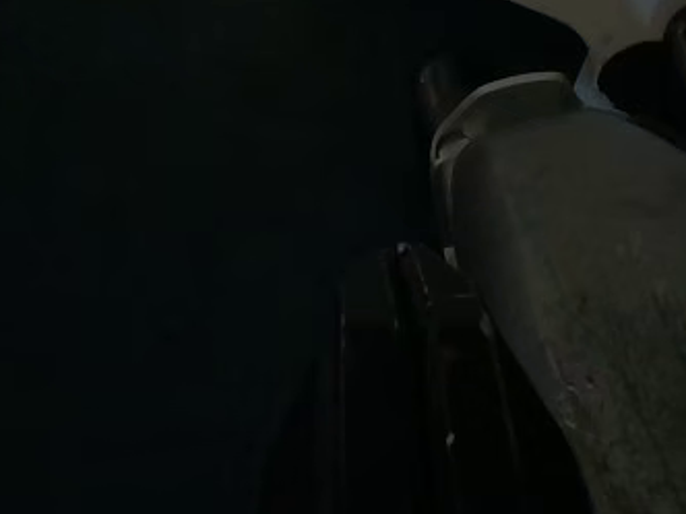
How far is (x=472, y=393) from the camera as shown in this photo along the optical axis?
3.03 inches

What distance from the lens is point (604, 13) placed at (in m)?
0.618

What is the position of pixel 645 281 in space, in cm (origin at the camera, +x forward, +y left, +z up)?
(12.3, -4.4, -0.4)

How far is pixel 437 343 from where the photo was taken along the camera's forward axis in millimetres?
81

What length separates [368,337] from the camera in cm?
8.3

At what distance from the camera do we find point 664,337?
113mm

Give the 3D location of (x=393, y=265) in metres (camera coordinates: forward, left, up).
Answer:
(0.095, -0.006, -0.001)

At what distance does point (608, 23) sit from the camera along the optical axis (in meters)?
0.620

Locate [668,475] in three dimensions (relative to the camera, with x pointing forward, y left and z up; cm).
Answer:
(9.8, -3.8, -2.5)

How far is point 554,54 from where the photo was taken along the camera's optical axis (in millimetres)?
617

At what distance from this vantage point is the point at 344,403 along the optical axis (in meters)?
0.076

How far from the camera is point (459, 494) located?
0.069m

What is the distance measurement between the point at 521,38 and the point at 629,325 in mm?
537
